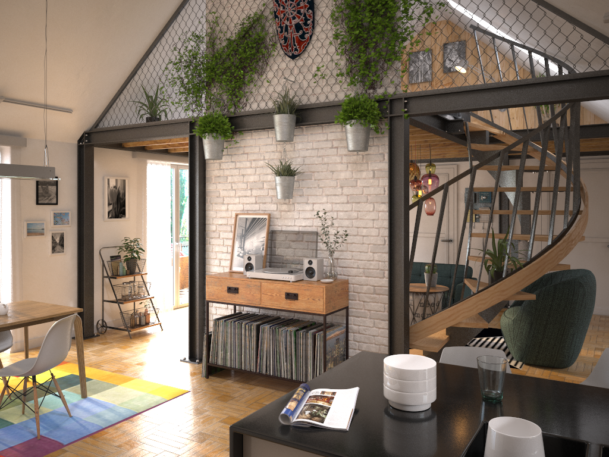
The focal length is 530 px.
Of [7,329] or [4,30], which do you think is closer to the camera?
[7,329]

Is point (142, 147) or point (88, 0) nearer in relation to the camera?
point (88, 0)

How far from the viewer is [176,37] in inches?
236

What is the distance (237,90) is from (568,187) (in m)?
3.18

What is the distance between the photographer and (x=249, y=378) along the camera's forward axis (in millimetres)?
4906

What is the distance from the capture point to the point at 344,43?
4.48 metres

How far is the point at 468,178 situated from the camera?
8774 mm

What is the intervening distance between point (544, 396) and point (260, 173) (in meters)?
3.63

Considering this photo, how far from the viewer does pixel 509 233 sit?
4.34m

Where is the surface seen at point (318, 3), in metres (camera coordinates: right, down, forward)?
(0.13, -1.85, 4.82)

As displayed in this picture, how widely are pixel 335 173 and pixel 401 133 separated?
27.8 inches

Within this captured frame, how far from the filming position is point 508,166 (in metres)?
5.41

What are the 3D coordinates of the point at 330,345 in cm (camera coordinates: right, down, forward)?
(22, 116, 439)

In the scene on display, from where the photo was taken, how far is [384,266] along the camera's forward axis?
4485 millimetres

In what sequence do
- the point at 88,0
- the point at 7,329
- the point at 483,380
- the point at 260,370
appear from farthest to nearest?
the point at 88,0 > the point at 260,370 > the point at 7,329 > the point at 483,380

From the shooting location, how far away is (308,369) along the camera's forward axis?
436 centimetres

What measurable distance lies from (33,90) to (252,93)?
2306mm

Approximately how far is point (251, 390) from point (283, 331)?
62 cm

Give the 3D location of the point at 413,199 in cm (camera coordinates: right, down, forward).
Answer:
(136, -9, 658)

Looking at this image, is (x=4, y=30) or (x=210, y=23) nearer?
(x=4, y=30)

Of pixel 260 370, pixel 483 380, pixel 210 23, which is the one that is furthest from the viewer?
pixel 210 23

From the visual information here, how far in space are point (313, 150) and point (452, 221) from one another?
15.6ft

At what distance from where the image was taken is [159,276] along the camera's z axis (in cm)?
754
